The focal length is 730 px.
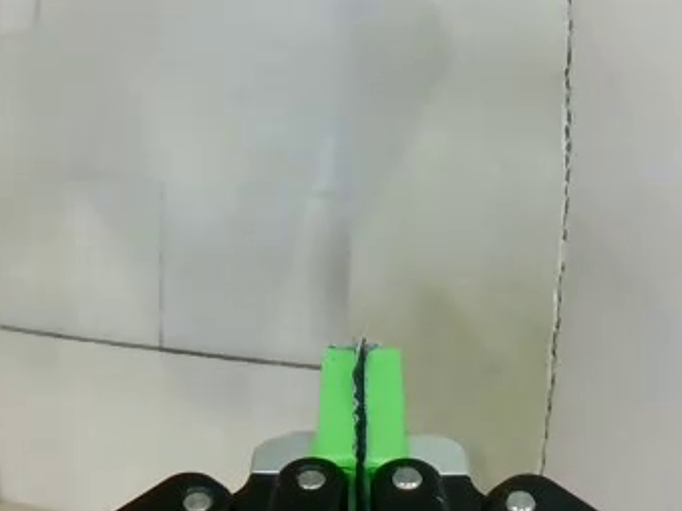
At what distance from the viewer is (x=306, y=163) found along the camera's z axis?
366 mm

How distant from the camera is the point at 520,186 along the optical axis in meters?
0.218

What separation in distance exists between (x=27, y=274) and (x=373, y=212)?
251 mm

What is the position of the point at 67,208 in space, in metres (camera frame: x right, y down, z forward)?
(-0.156, -0.025, 0.396)

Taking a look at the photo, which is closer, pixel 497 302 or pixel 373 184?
pixel 497 302

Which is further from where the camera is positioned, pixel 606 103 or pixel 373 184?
pixel 606 103

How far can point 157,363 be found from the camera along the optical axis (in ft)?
1.300

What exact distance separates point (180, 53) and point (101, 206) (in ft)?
0.315

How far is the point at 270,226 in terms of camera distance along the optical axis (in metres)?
0.374

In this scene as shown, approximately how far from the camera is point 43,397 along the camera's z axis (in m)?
0.415

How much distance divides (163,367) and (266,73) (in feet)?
0.560

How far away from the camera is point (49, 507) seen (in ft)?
1.404

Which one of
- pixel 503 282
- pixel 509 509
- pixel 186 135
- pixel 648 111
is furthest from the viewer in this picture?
pixel 186 135

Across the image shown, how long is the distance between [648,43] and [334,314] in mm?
211

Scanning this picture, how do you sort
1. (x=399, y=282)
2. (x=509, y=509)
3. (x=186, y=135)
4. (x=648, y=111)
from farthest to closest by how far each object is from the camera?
(x=186, y=135), (x=648, y=111), (x=399, y=282), (x=509, y=509)

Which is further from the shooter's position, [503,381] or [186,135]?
[186,135]

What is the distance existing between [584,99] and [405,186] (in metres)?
0.144

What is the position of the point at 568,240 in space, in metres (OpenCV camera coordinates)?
(0.113, -0.006, 0.349)

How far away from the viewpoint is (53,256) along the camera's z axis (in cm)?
40.1

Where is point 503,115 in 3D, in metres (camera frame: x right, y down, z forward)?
(0.051, -0.043, 0.219)

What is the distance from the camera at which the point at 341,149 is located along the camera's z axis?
14.27 inches

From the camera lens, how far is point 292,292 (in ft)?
1.237

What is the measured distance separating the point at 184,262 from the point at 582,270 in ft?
0.682
